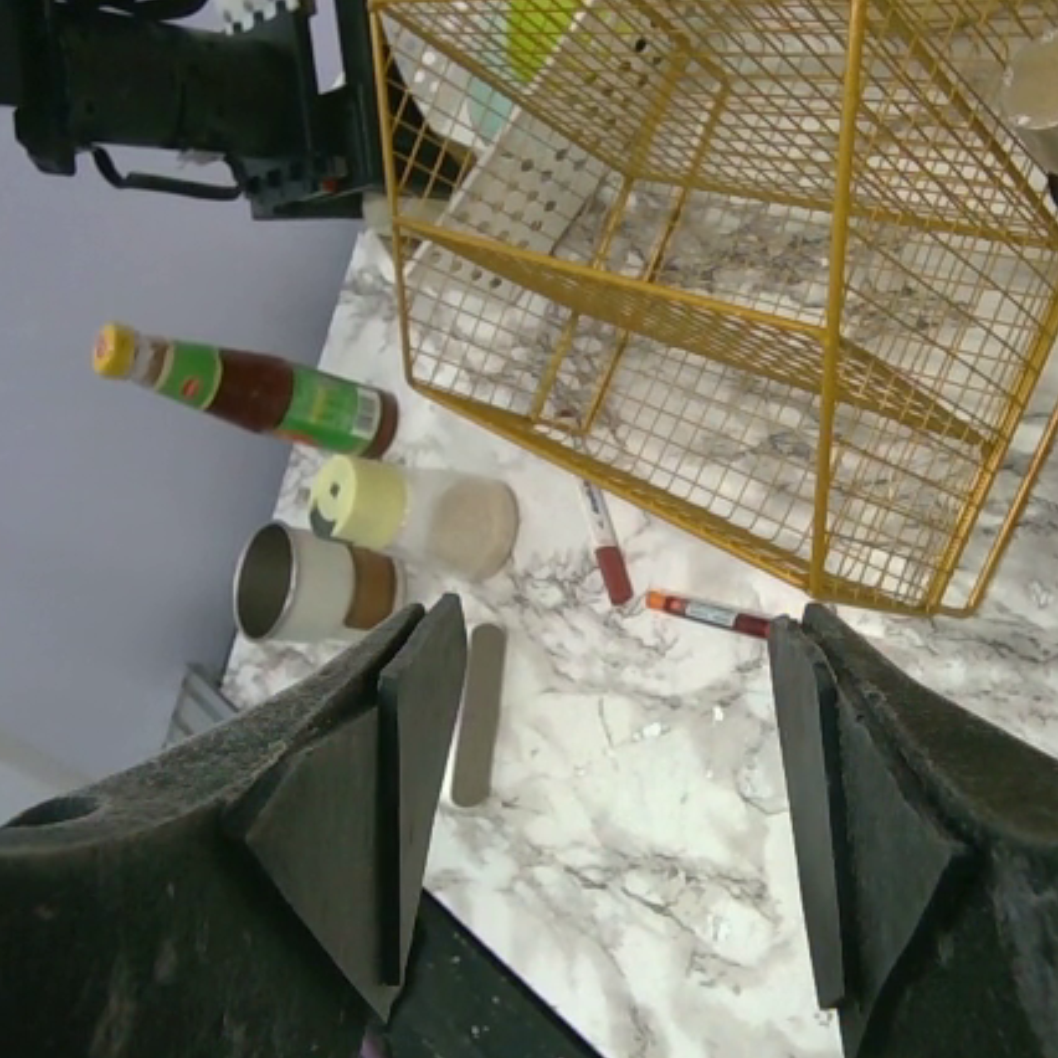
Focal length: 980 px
Edge to edge, how wide is the sauce bottle at pixel [271, 396]? Give it in centimeters. A rough figure will do. Tell me briefly. Answer: Width-wise, the sauce bottle at pixel [271, 396] comes in at 5 centimeters.
What would a ruler say the sauce bottle at pixel [271, 396] is, lengthwise? Give it in centimeters. A rough figure will do. Tell me briefly. Answer: The longest side of the sauce bottle at pixel [271, 396] is approximately 19 centimeters.
